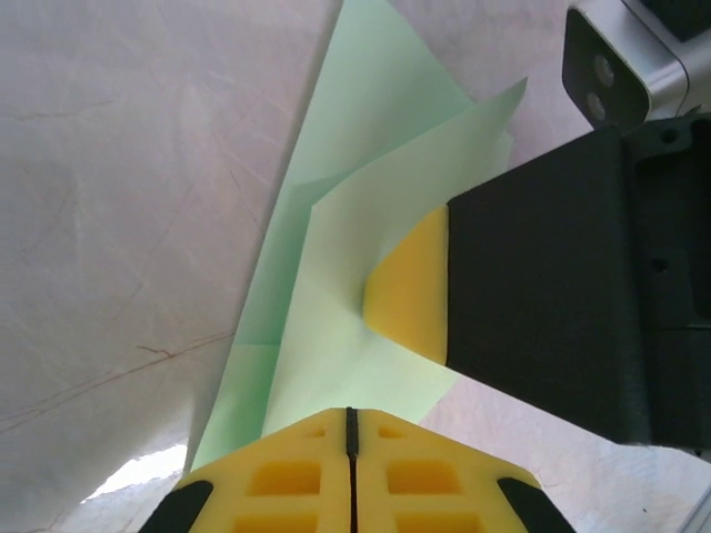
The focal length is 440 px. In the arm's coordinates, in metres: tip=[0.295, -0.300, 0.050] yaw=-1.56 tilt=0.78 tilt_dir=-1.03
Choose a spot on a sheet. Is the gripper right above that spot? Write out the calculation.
Sheet: pixel (332, 334)
Spot straight below the gripper: (276, 392)
Offset right in the picture ≈ 0.019 m
Offset up in the picture ≈ 0.013 m
Picture right, in the arm's axes = (cos(yaw), sin(yaw)) = (cos(-1.56), sin(-1.56)) = (0.011, -1.000)
Picture up, in the arm's axes = (-sin(yaw), cos(yaw)) = (1.000, 0.011)
Move = offset right × picture right + offset up × picture up = 0.019 × (0.011, -1.000) + 0.013 × (1.000, 0.011) = (0.013, -0.019) m
Target = tip + move = (0.295, -0.300) + (0.013, -0.019) = (0.308, -0.319) m
Distance to move = √(0.013² + (-0.019)²) = 0.023 m
Lined up (within 0.02 m)? 0.023 ≥ 0.02, so no
